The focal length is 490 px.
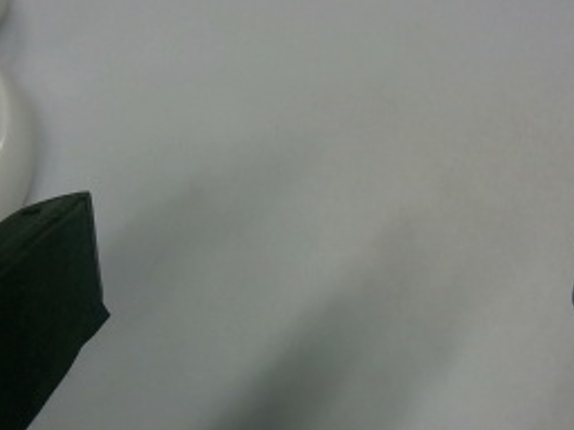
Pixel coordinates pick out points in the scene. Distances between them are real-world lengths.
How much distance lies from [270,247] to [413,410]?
0.076 meters

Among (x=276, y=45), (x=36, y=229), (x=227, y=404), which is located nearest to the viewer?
(x=36, y=229)

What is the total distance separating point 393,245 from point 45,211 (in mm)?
140

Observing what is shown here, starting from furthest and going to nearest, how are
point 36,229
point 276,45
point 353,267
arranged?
point 276,45 > point 353,267 > point 36,229

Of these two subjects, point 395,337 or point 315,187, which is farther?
point 315,187

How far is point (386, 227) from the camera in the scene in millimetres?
196

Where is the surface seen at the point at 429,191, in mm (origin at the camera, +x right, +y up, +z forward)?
(61, 10, 206)

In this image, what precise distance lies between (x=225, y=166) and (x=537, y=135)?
14.7 centimetres

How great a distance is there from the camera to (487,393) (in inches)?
6.71

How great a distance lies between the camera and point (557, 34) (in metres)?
0.262

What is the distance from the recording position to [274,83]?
22.4 cm

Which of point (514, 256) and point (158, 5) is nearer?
point (514, 256)

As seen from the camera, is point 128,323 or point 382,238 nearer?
point 128,323

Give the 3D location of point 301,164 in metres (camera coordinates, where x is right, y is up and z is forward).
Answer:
(0.006, 0.021, 0.205)

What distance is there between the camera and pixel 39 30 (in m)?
0.224

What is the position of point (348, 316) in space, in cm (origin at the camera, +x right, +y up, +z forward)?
(2.2, -3.7, 17.8)

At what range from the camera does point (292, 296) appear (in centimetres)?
17.9

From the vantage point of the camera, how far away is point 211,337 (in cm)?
17.0

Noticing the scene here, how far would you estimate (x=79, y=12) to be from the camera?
23.2 cm

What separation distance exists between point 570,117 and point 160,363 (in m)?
0.217

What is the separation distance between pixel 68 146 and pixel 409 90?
0.509 ft

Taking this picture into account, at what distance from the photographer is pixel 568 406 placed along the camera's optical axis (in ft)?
0.562

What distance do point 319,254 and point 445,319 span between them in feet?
0.171
